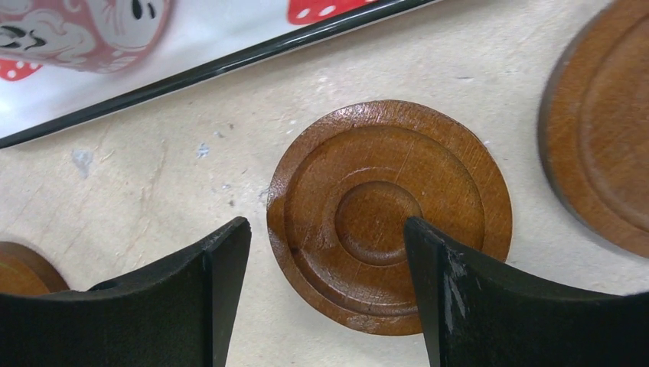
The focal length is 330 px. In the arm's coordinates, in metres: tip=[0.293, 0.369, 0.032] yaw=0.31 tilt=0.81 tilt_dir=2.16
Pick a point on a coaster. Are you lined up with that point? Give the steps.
Coaster: at (390, 218)
Spot straight below the gripper: (332, 219)
Gap right in the image ≈ 0.027 m
Gap up in the image ≈ 0.002 m
Image right, in the arm's axes = (cos(yaw), sin(yaw)) = (cos(0.31), sin(0.31)) = (0.952, 0.305)
Image up, in the arm's axes = (-sin(yaw), cos(yaw)) = (-0.305, 0.952)
Move = gap right × image right + gap up × image up = 0.027 × (0.952, 0.305) + 0.002 × (-0.305, 0.952) = (0.025, 0.010) m
New position = tip + move = (0.293, 0.369) + (0.025, 0.010) = (0.318, 0.379) m
Distance to move = √(0.025² + 0.010²) = 0.027 m
Lined up (within 0.02 m)? 0.027 ≥ 0.02, so no
